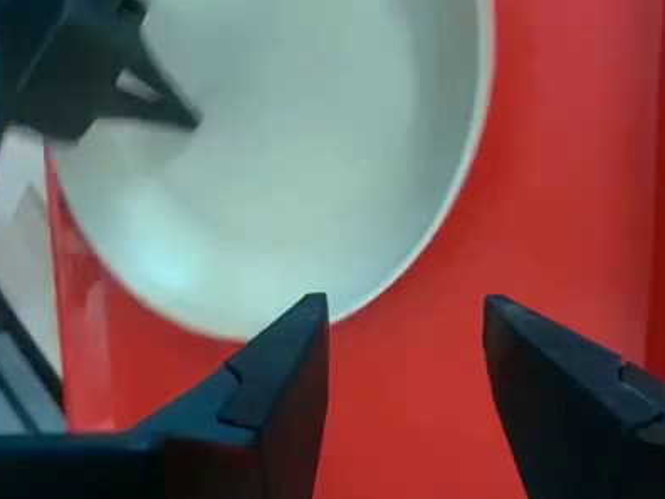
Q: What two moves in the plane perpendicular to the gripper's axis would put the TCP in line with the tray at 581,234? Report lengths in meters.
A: Go 0.077 m right and 0.027 m down.
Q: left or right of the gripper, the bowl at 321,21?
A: Left, that's it.
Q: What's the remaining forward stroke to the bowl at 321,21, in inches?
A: 7.0 in or so.
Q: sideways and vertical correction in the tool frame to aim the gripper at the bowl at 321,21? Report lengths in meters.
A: Move 0.031 m left and 0.053 m up.
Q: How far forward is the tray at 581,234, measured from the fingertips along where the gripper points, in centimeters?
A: About 10.9 cm, forward only.
